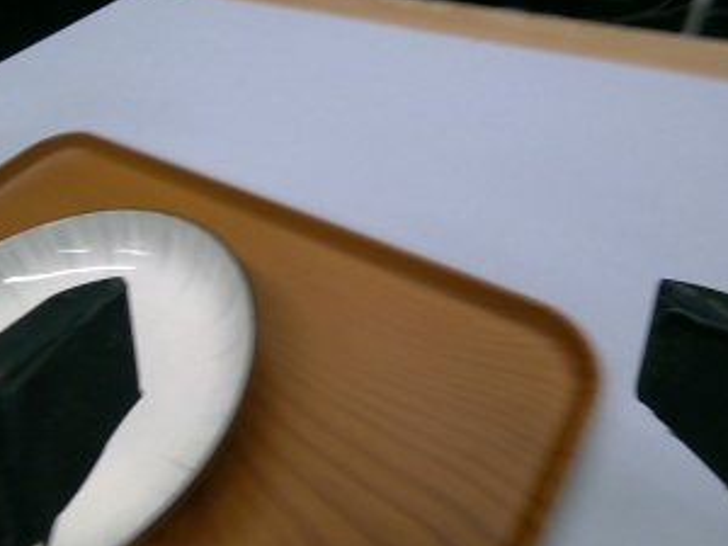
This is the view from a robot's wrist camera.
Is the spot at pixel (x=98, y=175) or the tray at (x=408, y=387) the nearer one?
The tray at (x=408, y=387)
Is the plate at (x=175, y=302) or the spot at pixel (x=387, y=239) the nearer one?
The plate at (x=175, y=302)
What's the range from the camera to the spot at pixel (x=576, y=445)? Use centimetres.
18.9 cm
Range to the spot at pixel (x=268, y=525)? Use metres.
0.183 m
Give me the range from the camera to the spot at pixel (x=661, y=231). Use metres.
0.262 m
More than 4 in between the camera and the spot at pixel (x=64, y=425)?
No
